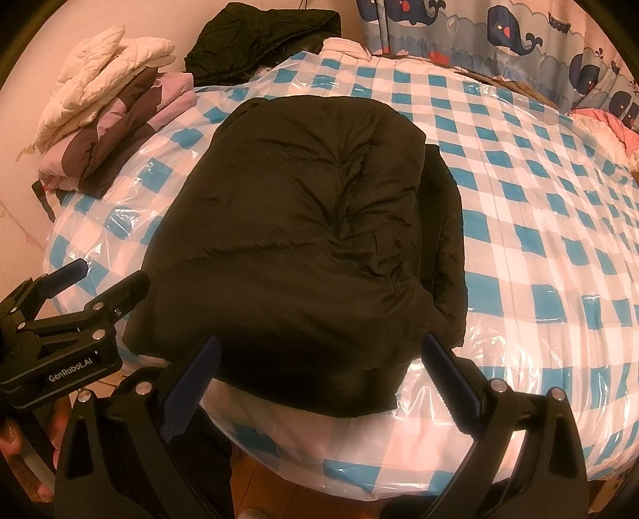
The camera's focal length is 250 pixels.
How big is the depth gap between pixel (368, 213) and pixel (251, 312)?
About 4.9 cm.

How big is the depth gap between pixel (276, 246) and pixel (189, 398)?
About 7.2 cm.

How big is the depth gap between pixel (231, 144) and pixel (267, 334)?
About 8.4 cm.

